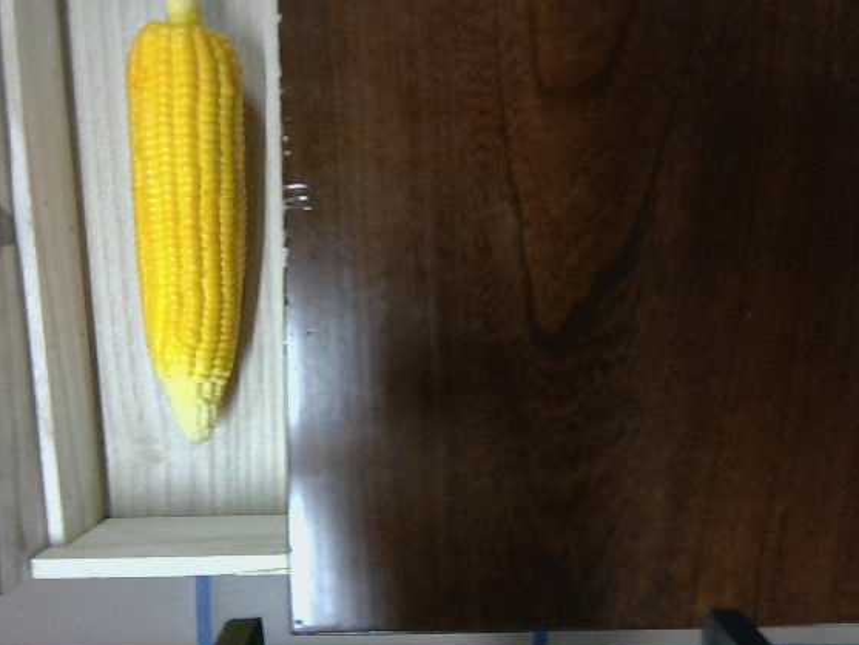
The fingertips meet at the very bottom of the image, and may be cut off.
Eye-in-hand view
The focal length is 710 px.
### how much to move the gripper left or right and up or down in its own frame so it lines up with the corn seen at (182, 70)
Move 11.2 cm left and 16.6 cm up.

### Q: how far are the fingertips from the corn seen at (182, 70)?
25.3 cm away.

